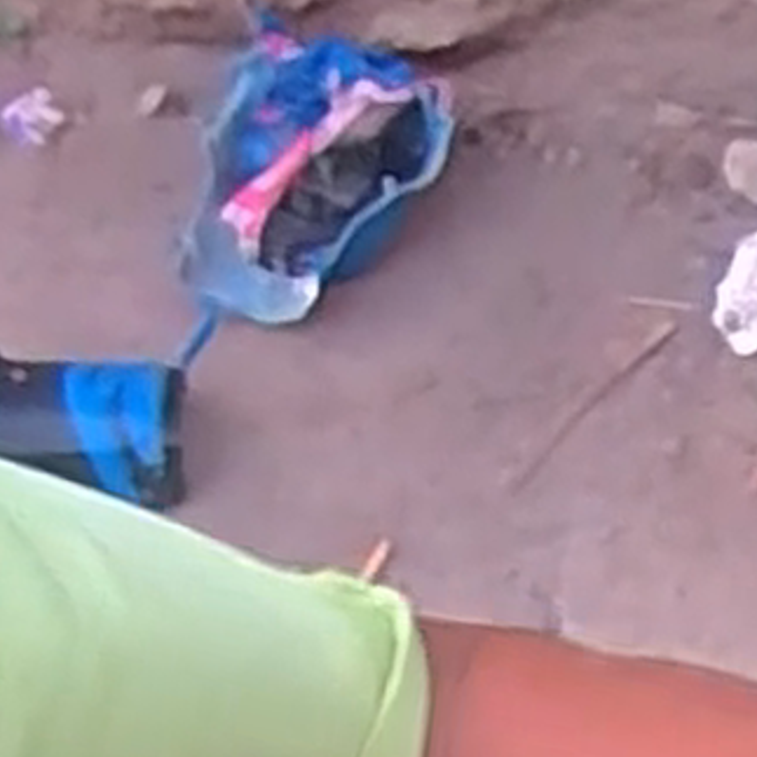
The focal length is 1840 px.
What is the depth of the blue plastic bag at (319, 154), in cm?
132.4
